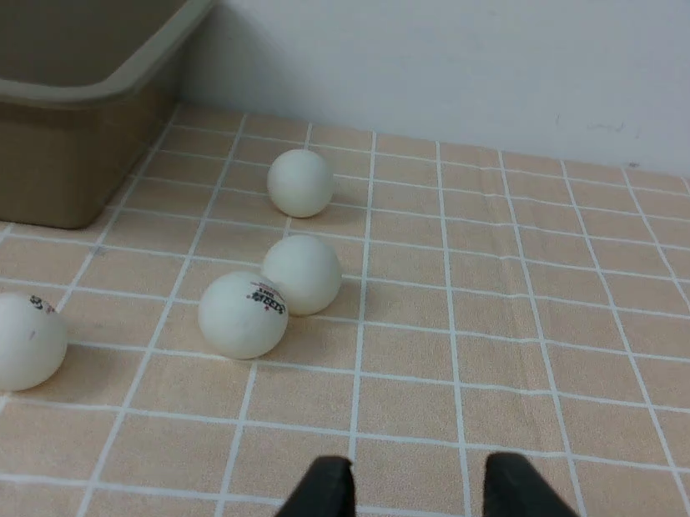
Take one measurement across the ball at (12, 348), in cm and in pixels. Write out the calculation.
True size ≈ 3.9 cm
Endpoints: (12, 293), (12, 390)
Size in pixels = 390 − 293 = 97 px
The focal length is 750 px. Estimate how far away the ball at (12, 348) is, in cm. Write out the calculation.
Depth = focal length × true size / size in pixels = 750 × 3.9 / 97 = 30.2 cm
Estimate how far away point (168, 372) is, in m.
0.34
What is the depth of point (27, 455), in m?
0.29
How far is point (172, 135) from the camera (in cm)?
52.2
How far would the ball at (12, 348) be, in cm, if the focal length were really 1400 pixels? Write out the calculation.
Depth = focal length × true size / size in pixels = 1400 × 3.9 / 97 = 56.3 cm
